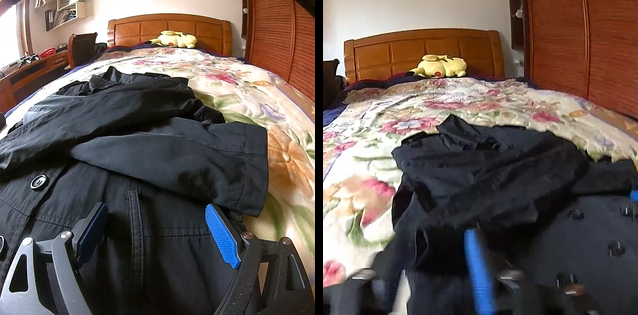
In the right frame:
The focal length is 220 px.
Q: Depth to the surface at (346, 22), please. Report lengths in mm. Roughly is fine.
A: 1341 mm.
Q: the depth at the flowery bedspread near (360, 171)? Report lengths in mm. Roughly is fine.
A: 407 mm.
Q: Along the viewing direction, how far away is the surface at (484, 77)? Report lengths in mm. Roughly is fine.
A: 1696 mm.
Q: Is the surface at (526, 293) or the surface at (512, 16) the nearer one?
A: The surface at (526, 293).
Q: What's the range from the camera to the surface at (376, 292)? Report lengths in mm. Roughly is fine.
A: 59 mm.
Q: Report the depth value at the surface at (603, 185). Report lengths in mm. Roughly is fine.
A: 342 mm.
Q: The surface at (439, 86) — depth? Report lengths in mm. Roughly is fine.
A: 1432 mm.
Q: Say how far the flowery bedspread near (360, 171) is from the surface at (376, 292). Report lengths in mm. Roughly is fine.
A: 411 mm.
